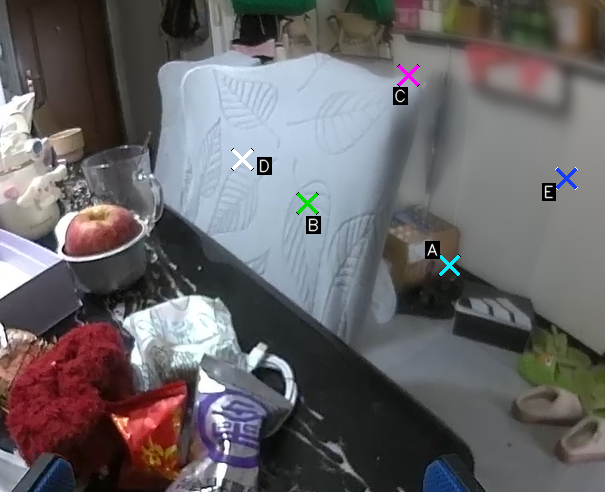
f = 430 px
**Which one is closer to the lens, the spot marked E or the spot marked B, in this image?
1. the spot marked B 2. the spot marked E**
1.

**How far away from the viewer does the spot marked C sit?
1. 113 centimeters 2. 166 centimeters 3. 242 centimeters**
2.

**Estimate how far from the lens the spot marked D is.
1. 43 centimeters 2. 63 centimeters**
2.

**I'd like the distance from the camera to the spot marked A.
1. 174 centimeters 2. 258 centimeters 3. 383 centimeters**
1.

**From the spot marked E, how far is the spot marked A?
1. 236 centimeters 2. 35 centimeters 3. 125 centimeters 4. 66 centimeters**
4.

